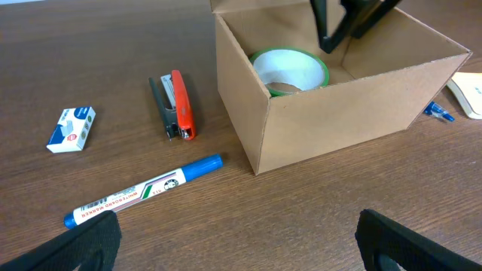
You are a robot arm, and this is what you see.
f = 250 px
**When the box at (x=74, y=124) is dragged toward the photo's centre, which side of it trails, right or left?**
left

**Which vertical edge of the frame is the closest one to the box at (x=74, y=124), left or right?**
left

